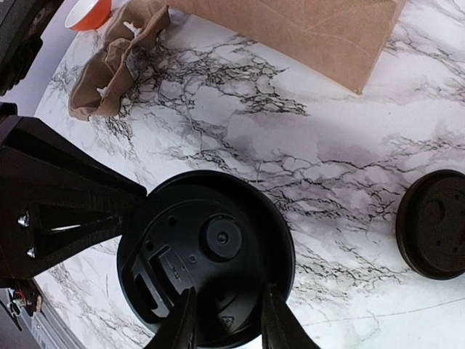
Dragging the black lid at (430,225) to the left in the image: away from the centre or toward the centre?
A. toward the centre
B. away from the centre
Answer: A
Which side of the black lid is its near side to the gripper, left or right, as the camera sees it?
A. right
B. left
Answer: B
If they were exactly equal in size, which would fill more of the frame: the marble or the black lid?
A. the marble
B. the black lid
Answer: B
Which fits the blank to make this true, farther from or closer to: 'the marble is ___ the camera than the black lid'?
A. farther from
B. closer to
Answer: A
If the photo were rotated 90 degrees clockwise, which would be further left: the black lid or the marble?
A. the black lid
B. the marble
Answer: A
